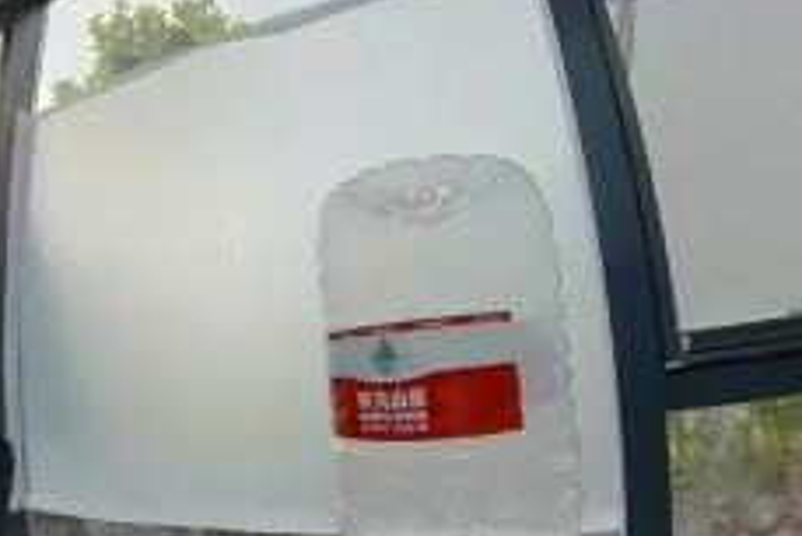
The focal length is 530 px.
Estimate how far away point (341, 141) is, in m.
1.12
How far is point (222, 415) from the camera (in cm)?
115.2
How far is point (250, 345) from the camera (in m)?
1.15
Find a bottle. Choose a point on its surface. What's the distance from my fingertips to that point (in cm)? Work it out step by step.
Where the fingertips would meet: pixel (319, 532), depth ~ 10.7 cm
Bottle: pixel (439, 260), depth ~ 42.3 cm
Forward = object depth - fingertip depth = 42.3 - 10.7 = 31.6 cm
Right of the fingertips ~ 7.7 cm
Down from the fingertips ~ -7.1 cm
Straight-line distance = sqrt(forward**2 + right**2 + down**2) = sqrt(31.6**2 + 7.7**2 + (-7.1)**2) = 33.3 cm
